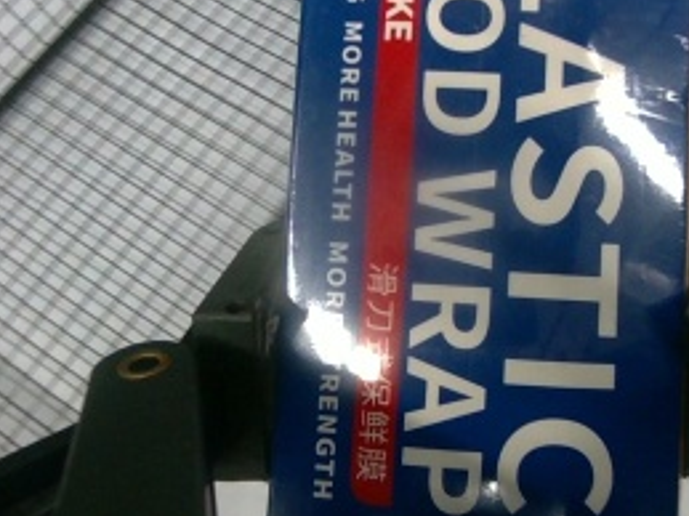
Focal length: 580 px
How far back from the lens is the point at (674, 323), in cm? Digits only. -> 6.0
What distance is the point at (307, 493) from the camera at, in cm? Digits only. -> 6.6
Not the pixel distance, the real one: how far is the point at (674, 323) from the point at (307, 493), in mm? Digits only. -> 45
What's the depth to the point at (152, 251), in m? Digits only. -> 0.304
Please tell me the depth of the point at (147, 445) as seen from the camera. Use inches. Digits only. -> 2.1
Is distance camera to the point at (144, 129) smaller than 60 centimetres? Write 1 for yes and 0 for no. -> 1
